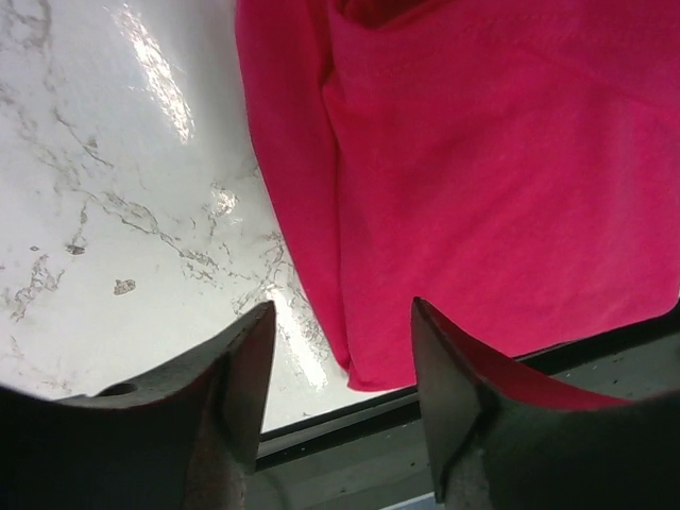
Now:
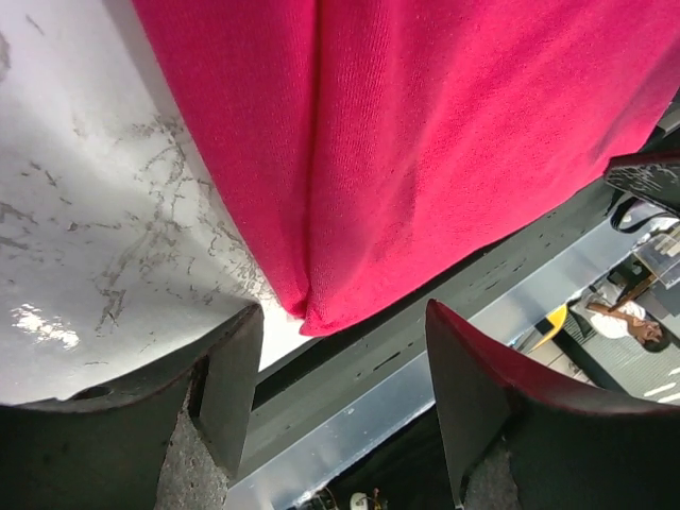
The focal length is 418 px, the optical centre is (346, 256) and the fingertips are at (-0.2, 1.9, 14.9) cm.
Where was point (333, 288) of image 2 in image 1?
[361, 349]
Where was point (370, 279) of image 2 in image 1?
[398, 353]
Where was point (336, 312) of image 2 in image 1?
[371, 373]
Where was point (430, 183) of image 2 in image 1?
[431, 292]
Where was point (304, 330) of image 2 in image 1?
[349, 384]
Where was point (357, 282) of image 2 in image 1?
[385, 351]
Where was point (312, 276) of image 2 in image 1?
[348, 338]
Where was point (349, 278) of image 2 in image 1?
[373, 345]
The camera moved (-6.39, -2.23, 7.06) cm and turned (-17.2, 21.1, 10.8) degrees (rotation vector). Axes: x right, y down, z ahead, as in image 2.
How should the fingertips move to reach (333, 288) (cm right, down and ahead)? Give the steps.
Match in image 1: (361, 349)
Lens distortion: small
Without the rotation = (361, 349) rotated by (17.2, -21.1, -10.8) degrees = (209, 233)
Parallax in x = 209 − 333 = -124 px
Pixels from centre = 209 − 346 = -137 px
Depth = (focal length × move right − pixels from centre × move ahead) ÷ parallax = (418 × (-6.39) − (-137) × 7.06) ÷ (-124) = (-2671.02 − (-967.22)) ÷ (-124) = -1703.8 ÷ (-124) = 13.7 cm
Right of the camera = (x − centre x) × depth ÷ focal length = (333 − 346) × 13.7 ÷ 418 = -0.4 cm
Down from the camera = (y − centre y) × depth ÷ focal length = (288 − 256) × 13.7 ÷ 418 = 1.0 cm
From the fingertips = (right, down, depth) − fingertips = (-0.4, 1.0, 13.7) − (-0.2, 1.9, 14.9) = (-0.2, -0.9, -1.2) cm
Is that point where the fingertips would close? maybe
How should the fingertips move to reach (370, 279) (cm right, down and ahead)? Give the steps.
Match in image 1: (398, 353)
Lens distortion: small
Without the rotation = (398, 353) rotated by (17.2, -21.1, -10.8) degrees = (247, 229)
Parallax in x = 247 − 370 = -123 px
Pixels from centre = 247 − 346 = -99 px
Depth = (focal length × move right − pixels from centre × move ahead) ÷ parallax = (418 × (-6.39) − (-99) × 7.06) ÷ (-123) = (-2671.02 − (-698.94)) ÷ (-123) = -1972.08 ÷ (-123) = 16.0 cm
Right of the camera = (x − centre x) × depth ÷ focal length = (370 − 346) × 16.0 ÷ 418 = 0.9 cm
Down from the camera = (y − centre y) × depth ÷ focal length = (279 − 256) × 16.0 ÷ 418 = 0.9 cm
From the fingertips = (right, down, depth) − fingertips = (0.9, 0.9, 16.0) − (-0.2, 1.9, 14.9) = (1.1, -1.0, 1.1) cm
Is that point where the fingertips would close? maybe
